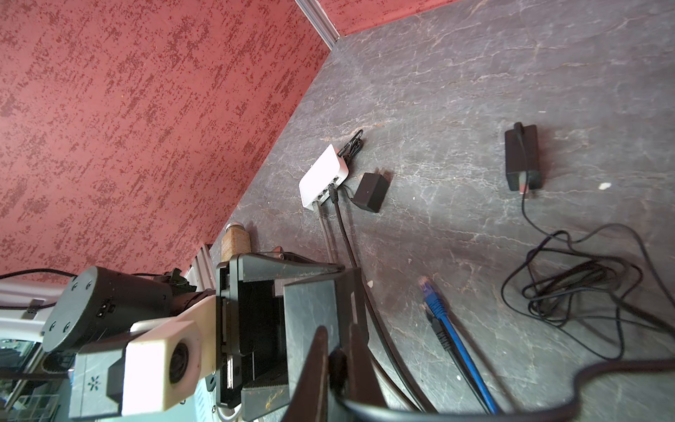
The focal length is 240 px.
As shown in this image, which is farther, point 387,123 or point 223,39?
point 223,39

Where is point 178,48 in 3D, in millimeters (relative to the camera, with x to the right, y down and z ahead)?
(-372, -351, 568)

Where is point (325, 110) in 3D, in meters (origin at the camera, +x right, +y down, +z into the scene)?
(-0.021, -0.218, 0.587)

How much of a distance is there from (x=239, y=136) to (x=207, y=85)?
0.14 meters

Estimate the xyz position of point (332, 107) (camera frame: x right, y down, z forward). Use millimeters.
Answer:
(-1, -218, 567)

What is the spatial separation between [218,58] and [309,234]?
0.52 metres

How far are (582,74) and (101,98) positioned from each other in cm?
82.5

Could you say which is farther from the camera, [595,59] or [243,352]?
[595,59]

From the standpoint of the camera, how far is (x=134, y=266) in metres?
0.65

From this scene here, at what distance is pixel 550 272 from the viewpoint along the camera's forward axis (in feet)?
0.67

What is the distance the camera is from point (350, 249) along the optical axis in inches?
13.64

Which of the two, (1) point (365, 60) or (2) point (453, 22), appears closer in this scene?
(2) point (453, 22)

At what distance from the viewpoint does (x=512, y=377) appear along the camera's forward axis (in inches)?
7.61

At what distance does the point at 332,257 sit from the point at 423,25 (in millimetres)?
453

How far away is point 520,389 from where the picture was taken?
187mm

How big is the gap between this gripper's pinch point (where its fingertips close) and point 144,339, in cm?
9.6

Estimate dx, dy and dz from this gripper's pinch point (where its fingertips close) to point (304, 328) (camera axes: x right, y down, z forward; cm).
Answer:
(-1.3, 0.6, 2.1)

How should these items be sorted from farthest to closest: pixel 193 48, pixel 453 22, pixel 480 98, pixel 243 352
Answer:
pixel 193 48 > pixel 453 22 > pixel 480 98 > pixel 243 352

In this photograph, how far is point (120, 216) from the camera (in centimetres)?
60.2

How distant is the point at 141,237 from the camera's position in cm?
64.3

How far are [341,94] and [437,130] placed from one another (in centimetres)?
29.6

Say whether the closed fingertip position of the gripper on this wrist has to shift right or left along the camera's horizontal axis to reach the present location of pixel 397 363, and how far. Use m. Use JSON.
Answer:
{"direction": "right", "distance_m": 0.069}

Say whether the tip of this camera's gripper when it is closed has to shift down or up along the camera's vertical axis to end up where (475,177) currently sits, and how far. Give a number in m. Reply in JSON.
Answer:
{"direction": "up", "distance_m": 0.080}

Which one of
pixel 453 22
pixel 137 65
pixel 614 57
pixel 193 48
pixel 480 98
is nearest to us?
pixel 614 57

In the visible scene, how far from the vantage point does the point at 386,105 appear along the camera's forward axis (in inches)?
17.35

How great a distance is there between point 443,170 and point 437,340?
189 mm

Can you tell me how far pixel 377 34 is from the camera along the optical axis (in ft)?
1.87
